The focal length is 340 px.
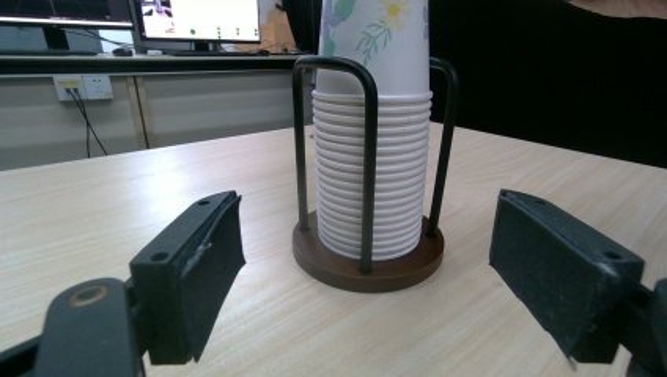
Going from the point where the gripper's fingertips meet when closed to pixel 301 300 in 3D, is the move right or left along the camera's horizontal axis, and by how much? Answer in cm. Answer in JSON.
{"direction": "left", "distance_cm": 2.8}

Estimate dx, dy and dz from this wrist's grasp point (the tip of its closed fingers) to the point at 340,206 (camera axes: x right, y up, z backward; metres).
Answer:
(-0.005, -0.003, -0.094)

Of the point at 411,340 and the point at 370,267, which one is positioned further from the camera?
the point at 370,267

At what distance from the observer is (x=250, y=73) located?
1.617 m

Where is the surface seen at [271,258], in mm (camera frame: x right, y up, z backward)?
(-43, -48, -234)

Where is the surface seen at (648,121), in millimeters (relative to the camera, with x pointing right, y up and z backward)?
(527, 113, -567)

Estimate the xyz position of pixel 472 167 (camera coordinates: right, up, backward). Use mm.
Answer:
(173, 27, -424)

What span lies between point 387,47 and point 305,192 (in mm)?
112

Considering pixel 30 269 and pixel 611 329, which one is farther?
pixel 30 269

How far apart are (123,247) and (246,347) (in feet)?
0.448

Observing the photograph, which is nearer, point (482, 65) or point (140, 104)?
point (482, 65)

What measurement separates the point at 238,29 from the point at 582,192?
1.784m

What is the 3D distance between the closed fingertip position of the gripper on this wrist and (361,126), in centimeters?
7.9

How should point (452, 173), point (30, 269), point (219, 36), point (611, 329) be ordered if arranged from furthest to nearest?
point (219, 36) > point (452, 173) > point (30, 269) > point (611, 329)

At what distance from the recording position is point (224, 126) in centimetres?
161.4

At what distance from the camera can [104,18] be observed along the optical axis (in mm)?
1461

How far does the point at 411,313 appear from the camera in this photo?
0.188 m

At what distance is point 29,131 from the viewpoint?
1171mm

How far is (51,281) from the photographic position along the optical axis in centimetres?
20.6

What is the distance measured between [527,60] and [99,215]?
771 mm

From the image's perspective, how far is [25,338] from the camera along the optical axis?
0.168 metres

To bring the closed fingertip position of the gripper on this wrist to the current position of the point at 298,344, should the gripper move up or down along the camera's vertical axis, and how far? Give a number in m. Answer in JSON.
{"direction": "down", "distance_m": 0.070}

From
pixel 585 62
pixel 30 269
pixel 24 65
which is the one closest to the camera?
pixel 30 269

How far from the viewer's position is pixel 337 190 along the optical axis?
20.5 cm

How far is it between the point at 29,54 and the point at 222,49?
835 mm

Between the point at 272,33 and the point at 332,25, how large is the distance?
1901 mm

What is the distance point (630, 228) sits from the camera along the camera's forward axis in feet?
0.923
